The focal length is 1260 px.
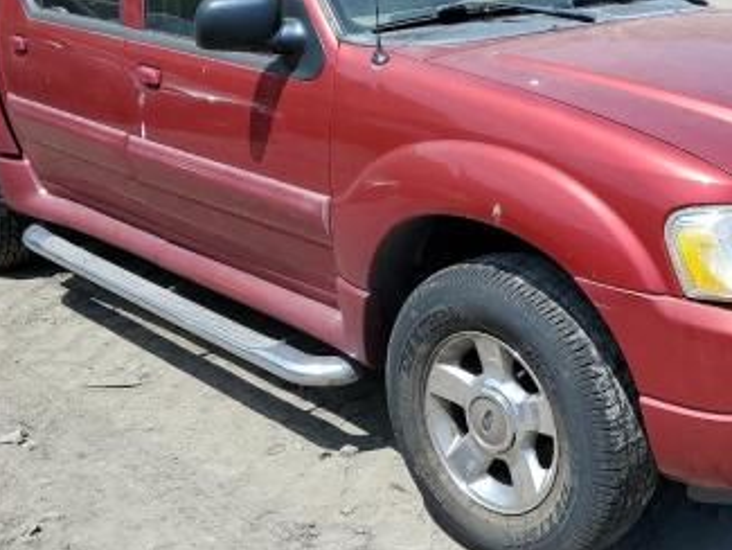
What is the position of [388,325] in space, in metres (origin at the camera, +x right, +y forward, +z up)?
(0.07, 3.71, -0.15)

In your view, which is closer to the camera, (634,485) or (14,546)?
(634,485)

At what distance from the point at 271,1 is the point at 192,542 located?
154 centimetres

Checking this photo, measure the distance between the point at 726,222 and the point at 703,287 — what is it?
152mm

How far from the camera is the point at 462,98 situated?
322 cm

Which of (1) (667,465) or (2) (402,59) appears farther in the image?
(2) (402,59)

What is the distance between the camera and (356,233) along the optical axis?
356 cm

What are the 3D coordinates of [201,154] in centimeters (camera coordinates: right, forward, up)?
(-53, 415, 39)

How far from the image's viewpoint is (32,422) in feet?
14.6

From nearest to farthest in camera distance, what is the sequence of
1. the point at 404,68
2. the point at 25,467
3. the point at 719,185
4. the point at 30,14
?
the point at 719,185 < the point at 404,68 < the point at 25,467 < the point at 30,14

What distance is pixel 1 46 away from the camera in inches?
208

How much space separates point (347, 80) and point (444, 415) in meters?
0.97

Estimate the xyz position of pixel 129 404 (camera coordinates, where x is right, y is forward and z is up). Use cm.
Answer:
(-82, 457, -45)

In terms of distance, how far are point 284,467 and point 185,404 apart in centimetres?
63

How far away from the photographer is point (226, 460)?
13.5 ft

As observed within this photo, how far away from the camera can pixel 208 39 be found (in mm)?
3584

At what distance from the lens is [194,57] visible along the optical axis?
4113 millimetres

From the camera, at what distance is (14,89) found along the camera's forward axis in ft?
17.2

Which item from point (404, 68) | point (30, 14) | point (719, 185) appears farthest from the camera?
point (30, 14)

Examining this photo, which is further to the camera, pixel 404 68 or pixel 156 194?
pixel 156 194

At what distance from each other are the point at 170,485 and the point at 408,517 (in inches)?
30.2

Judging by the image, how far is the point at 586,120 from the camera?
2.96 metres

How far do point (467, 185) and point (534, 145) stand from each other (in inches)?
8.6
